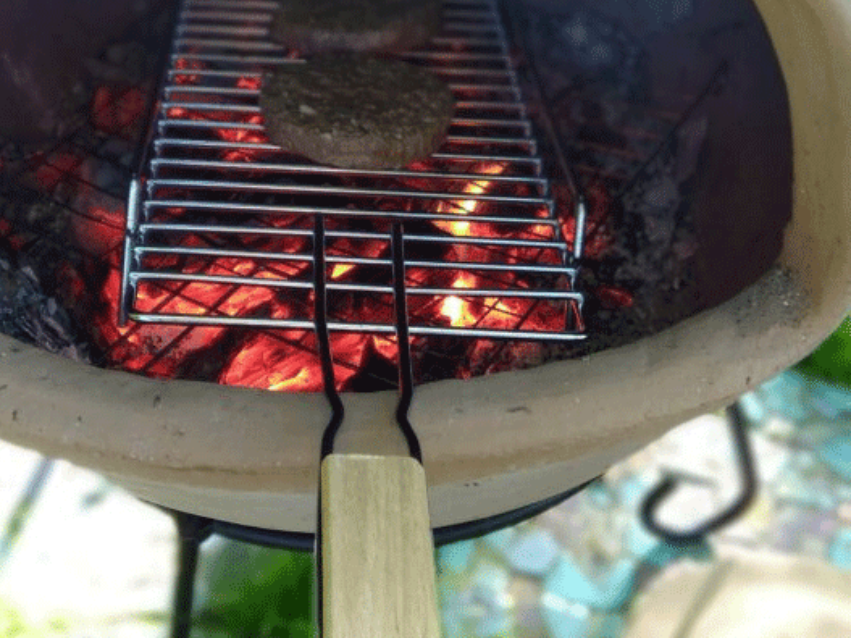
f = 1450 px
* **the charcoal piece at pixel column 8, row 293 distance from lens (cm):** 68.9
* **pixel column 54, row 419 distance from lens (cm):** 54.3
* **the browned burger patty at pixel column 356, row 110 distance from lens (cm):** 71.3
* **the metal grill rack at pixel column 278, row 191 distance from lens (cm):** 68.2
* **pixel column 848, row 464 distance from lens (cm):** 99.5
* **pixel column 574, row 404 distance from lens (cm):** 54.9
